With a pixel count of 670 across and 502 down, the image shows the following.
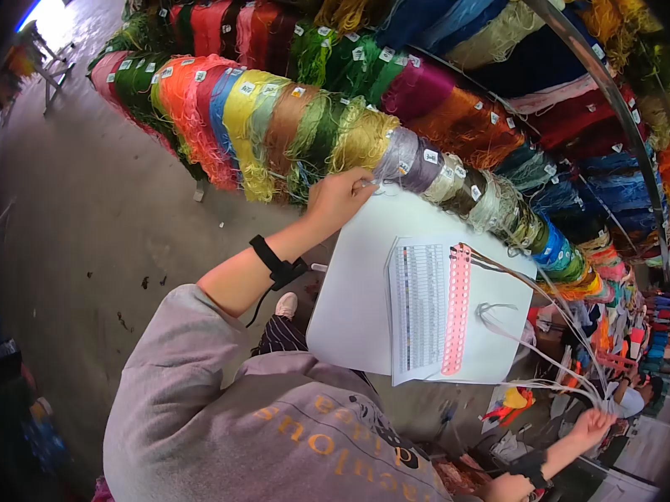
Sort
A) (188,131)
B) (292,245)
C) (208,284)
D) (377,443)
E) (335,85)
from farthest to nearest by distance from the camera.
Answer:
1. (335,85)
2. (188,131)
3. (292,245)
4. (208,284)
5. (377,443)

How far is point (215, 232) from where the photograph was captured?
3.951 feet

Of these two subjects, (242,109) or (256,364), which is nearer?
(242,109)

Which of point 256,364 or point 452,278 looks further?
point 452,278

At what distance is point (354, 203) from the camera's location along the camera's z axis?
0.39 metres

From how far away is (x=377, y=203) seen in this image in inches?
18.31

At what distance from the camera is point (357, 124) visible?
0.37 meters

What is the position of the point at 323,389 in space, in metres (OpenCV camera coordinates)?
(-0.015, 0.174, 0.291)

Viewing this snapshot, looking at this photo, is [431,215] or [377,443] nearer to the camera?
[377,443]

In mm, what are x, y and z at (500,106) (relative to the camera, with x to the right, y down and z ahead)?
(347, -308, 398)

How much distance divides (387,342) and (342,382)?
0.12m

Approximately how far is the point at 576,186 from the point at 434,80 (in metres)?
0.49

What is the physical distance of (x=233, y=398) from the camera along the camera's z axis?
202 mm

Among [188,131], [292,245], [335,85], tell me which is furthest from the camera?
[335,85]

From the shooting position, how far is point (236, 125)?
38.0 centimetres

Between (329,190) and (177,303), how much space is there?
266 mm

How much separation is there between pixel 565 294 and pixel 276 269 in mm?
1051

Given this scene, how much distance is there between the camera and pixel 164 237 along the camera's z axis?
44.79 inches

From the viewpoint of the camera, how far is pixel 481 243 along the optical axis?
534mm

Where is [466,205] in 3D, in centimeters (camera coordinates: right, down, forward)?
(25.3, -8.9, 44.7)

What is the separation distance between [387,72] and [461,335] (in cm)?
58.1

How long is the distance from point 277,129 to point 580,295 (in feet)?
3.76

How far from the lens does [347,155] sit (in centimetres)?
40.3
